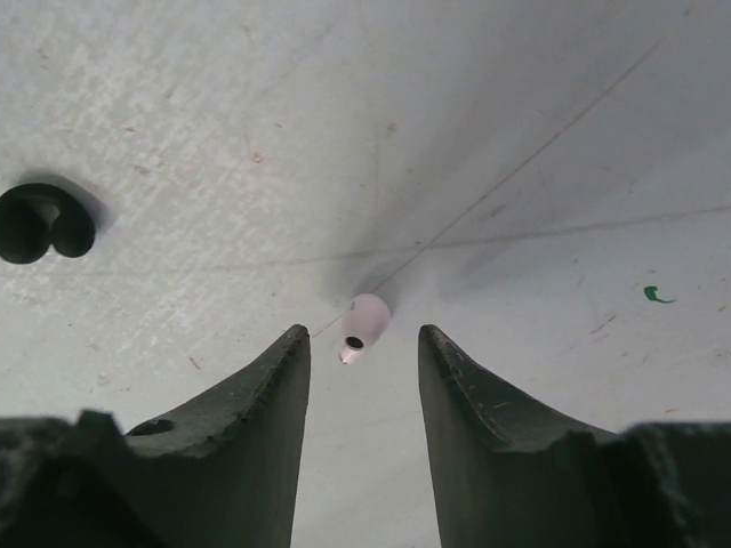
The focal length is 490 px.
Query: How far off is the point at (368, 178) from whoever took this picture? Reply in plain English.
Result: From the viewpoint of this photo, the point at (368, 178) is 0.137 metres away.
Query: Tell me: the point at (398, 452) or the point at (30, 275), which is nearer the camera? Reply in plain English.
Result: When the point at (398, 452) and the point at (30, 275) are compared by distance to the camera, the closer is the point at (30, 275).
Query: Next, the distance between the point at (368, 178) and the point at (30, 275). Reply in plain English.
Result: distance from the point at (368, 178) to the point at (30, 275) is roughly 0.115 metres
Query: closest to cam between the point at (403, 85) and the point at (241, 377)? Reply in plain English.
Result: Comparing how far the point at (403, 85) and the point at (241, 377) are from the camera, the nearer is the point at (241, 377).
